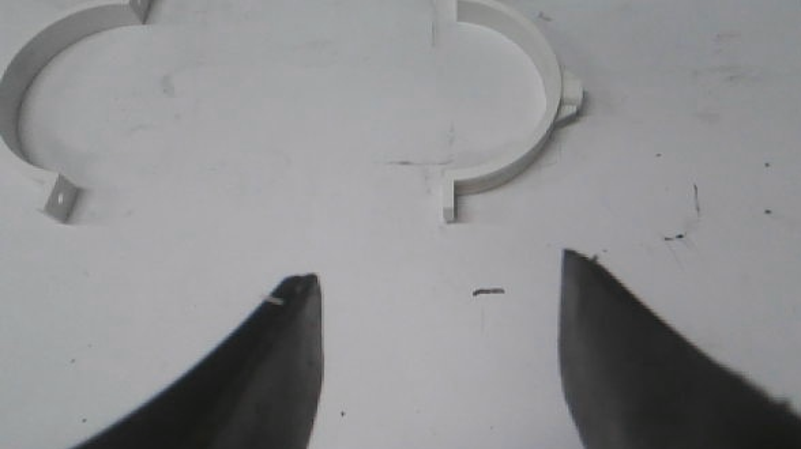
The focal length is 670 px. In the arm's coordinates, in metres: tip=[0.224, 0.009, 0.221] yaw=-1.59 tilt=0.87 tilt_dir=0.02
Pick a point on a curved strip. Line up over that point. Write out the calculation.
Curved strip: pixel (86, 22)
Spot straight below the gripper: (471, 439)
Offset right in the picture ≈ -0.220 m
Offset up in the picture ≈ 0.231 m
Picture right, in the arm's axes = (cos(yaw), sin(yaw)) = (cos(-1.59), sin(-1.59)) = (-0.019, -1.000)
Picture up, in the arm's axes = (-sin(yaw), cos(yaw)) = (1.000, -0.019)
Move = offset right × picture right + offset up × picture up = -0.220 × (-0.019, -1.000) + 0.231 × (1.000, -0.019) = (0.235, 0.216) m
New position = tip + move = (0.224, 0.009) + (0.235, 0.216) = (0.459, 0.225) m
Distance to move = √(0.235² + 0.216²) = 0.319 m
Lined up before the move (within 0.02 m)? 0.319 ≥ 0.02, so no
